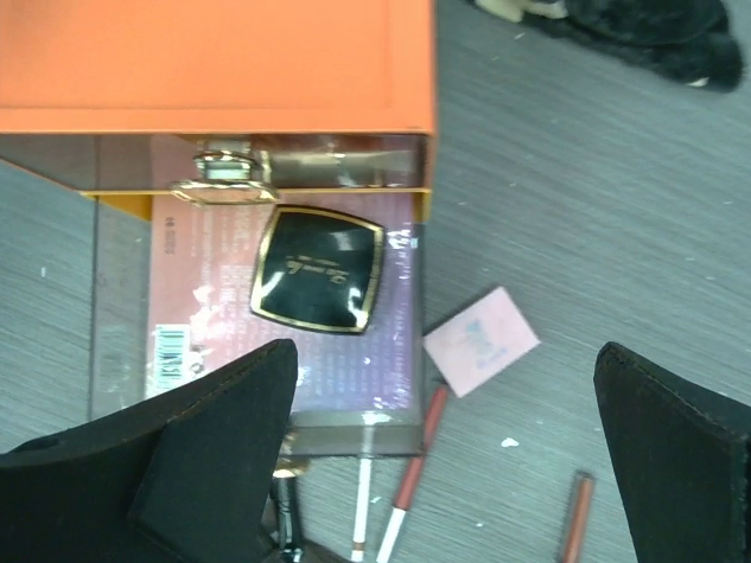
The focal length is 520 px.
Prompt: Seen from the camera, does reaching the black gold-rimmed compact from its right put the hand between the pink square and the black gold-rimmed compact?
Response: yes

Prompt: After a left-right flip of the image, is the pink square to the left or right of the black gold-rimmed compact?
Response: left

